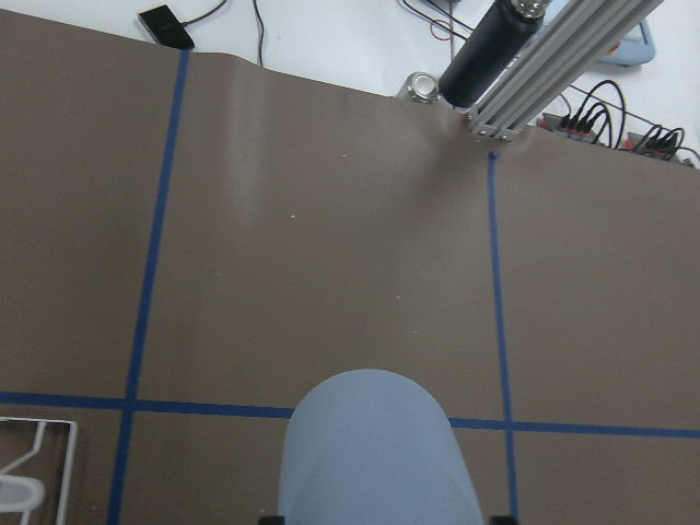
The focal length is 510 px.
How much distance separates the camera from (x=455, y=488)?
15.4 cm

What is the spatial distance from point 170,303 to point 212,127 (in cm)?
20.8

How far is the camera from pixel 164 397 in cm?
48.5

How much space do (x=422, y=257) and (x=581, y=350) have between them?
23.3 centimetres

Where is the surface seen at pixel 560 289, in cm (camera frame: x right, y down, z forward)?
(26.9, 3.1, 64.8)

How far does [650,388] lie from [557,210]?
0.26 metres

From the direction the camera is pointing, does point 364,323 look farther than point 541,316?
No

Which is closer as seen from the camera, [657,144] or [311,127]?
[311,127]

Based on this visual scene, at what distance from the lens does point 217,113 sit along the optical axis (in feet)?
1.91

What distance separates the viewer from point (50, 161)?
0.52m

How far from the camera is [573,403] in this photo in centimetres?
60.7

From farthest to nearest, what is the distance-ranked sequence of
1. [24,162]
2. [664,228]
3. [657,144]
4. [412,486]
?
[657,144], [664,228], [24,162], [412,486]

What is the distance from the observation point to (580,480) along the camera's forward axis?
58.1cm

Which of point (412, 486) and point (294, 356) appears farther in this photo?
point (294, 356)

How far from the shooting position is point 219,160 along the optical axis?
0.57 m

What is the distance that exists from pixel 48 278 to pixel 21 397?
11.1 cm

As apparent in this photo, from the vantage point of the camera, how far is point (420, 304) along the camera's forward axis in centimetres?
58.8

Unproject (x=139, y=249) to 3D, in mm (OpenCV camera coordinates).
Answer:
(-214, -15, 517)

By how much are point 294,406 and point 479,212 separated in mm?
332

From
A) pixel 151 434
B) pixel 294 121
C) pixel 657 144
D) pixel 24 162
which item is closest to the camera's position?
pixel 151 434

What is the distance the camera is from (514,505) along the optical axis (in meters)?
0.55

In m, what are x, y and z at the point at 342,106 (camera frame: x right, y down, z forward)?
(-0.009, -0.197, 0.634)

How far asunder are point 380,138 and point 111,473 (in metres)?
0.46
